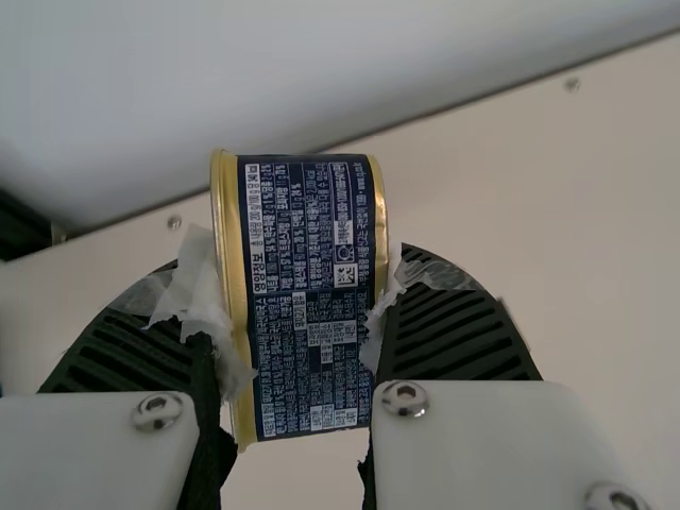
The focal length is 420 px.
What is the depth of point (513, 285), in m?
0.359
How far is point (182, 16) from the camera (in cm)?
29.1
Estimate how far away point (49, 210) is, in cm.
40.4
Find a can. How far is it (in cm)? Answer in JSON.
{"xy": [301, 220], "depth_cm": 10.7}
